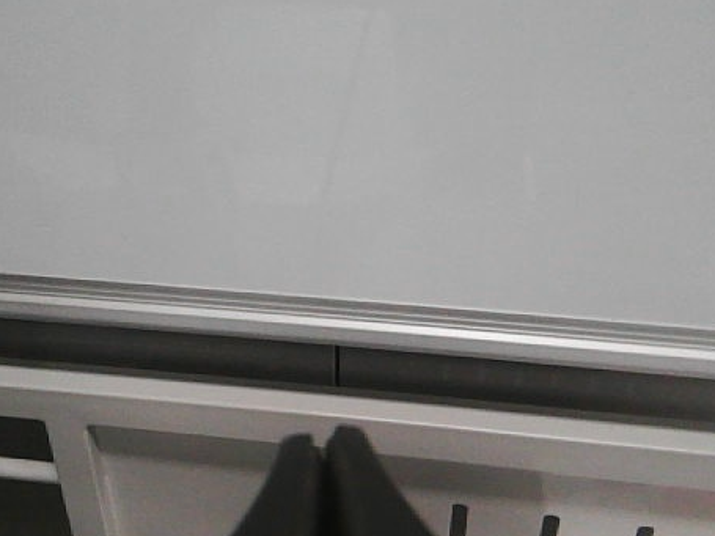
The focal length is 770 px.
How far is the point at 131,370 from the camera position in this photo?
339 mm

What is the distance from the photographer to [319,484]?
0.308 ft

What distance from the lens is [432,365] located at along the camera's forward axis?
12.19 inches

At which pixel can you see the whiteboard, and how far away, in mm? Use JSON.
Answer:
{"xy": [322, 93], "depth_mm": 259}

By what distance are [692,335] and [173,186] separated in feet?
0.644

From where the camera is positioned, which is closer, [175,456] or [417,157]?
[417,157]

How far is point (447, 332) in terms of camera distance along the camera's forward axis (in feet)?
0.959

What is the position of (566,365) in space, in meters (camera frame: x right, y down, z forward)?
(0.079, 0.037, 0.294)

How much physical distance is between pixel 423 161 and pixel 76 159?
12.8 centimetres

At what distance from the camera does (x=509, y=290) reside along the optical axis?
0.285 meters

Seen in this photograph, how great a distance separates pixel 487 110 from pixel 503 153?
0.016 meters

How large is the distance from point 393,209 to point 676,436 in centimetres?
14.7

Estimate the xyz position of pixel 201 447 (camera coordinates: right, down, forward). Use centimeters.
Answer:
(-7.1, 8.1, 34.6)

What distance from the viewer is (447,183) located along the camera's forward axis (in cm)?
26.8

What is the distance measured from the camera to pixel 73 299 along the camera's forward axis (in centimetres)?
31.0

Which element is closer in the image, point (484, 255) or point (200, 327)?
point (484, 255)

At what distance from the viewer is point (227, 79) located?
261 millimetres

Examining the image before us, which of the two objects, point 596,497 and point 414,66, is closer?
point 414,66
